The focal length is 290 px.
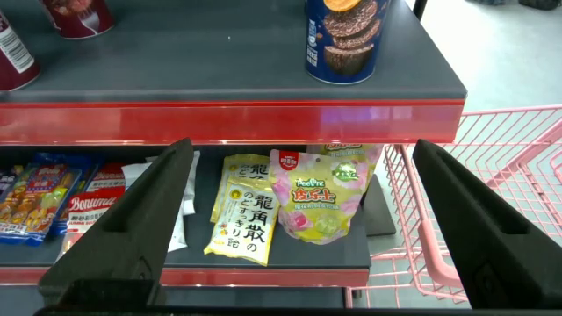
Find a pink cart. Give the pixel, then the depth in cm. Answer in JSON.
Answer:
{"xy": [434, 253], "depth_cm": 36.0}

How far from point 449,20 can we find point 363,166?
268.6cm

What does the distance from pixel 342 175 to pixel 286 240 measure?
0.664 ft

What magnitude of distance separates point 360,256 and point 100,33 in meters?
0.560

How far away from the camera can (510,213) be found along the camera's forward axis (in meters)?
0.083

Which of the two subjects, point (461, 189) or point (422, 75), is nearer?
point (461, 189)

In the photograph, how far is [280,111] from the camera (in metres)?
0.252

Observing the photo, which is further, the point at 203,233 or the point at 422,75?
the point at 203,233

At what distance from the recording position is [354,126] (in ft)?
0.841

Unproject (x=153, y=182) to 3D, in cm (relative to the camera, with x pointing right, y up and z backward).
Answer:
(-4.2, -0.8, -9.5)

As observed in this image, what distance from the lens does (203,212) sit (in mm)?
651

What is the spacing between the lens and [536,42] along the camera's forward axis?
2225mm

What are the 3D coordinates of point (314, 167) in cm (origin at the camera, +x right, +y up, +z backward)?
(6.2, -1.6, -50.4)

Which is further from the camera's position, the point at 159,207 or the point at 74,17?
the point at 74,17

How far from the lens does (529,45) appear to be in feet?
7.245

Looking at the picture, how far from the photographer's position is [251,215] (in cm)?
61.6

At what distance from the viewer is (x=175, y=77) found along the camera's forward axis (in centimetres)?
27.5

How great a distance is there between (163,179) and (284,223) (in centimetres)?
51.8
